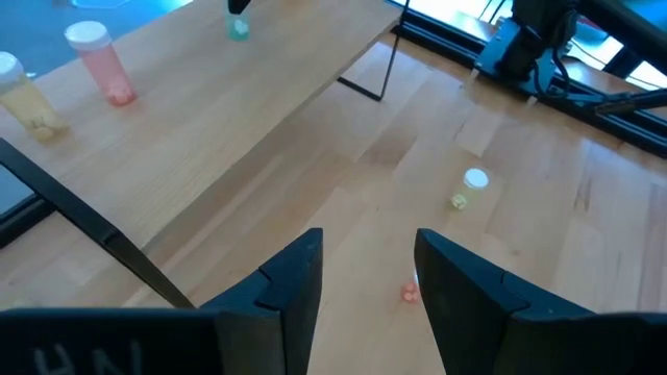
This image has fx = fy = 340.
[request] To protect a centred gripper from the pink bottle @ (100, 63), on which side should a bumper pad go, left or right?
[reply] left
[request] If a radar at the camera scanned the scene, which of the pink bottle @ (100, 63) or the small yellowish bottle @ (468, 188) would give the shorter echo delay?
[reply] the pink bottle
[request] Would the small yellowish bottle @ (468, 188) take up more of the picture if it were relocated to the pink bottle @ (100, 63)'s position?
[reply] yes
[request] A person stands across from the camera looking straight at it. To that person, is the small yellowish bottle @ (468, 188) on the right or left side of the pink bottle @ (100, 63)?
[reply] left
